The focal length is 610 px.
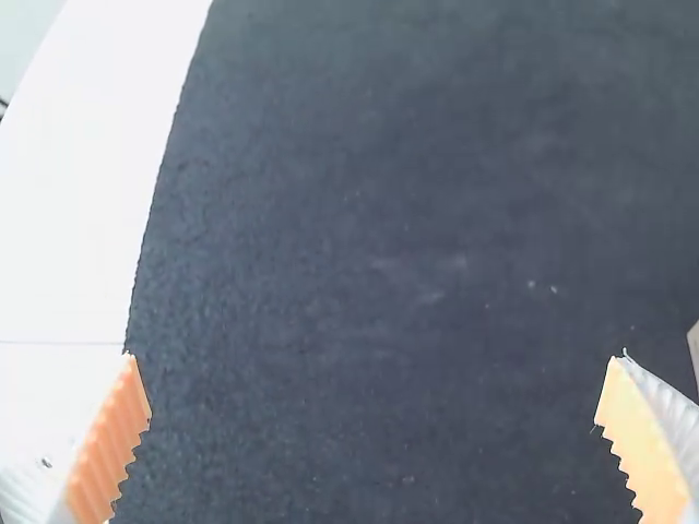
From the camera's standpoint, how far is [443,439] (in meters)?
0.355

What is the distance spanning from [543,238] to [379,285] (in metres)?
0.124

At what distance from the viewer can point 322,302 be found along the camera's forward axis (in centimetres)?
40.8

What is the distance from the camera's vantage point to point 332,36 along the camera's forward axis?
555mm

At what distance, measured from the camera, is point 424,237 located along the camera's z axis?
0.429 m

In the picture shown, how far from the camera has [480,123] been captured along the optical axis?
1.584 ft

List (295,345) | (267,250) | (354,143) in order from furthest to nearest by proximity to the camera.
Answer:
1. (354,143)
2. (267,250)
3. (295,345)

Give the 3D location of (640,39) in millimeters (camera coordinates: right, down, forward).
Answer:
(284, -251, 544)

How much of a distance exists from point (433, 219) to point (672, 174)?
215 millimetres

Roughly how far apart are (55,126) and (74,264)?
19.8 cm

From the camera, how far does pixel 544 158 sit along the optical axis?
18.15 inches

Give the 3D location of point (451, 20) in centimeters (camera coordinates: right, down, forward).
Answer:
(7.6, -25.7, 56.1)

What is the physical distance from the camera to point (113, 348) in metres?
0.413

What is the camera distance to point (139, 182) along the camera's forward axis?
1.584 ft

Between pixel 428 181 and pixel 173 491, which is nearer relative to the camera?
pixel 173 491

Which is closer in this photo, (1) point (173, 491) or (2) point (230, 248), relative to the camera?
(1) point (173, 491)

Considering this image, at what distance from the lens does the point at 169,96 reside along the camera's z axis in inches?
21.07

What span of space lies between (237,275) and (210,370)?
74 millimetres

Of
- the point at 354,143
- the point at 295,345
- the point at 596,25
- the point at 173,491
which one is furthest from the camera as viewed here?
the point at 596,25

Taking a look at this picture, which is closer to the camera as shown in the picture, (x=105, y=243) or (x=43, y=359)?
(x=43, y=359)

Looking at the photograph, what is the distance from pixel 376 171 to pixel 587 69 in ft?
0.787

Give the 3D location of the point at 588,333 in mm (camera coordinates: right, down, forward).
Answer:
(143, 41, 384)

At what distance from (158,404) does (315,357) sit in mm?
113
